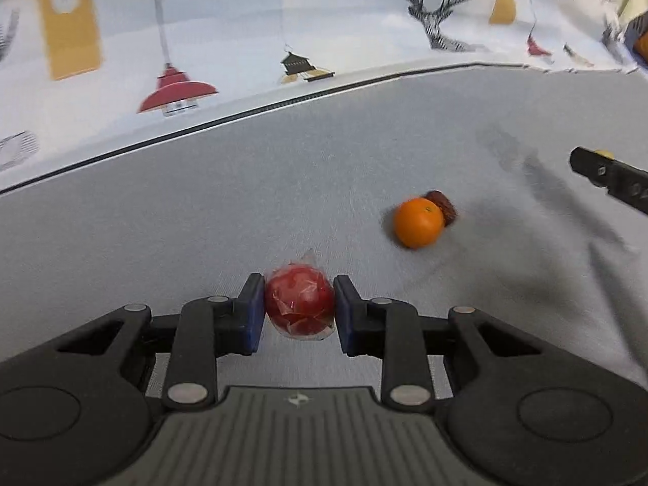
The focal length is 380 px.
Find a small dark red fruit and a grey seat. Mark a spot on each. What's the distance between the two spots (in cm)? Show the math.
Small dark red fruit: pixel (445, 202), depth ≈ 28.7 cm
Grey seat: pixel (160, 209), depth ≈ 27.6 cm
Gap across the image ≈ 22.3 cm
Depth gap = 28.7 - 27.6 = 1.1 cm
Distance = √(gap across the image² + depth gap²) = √(22.3² + 1.1²) = 22.3 cm
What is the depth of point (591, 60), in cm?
60.3
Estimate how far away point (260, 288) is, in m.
0.135
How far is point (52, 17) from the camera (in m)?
0.298
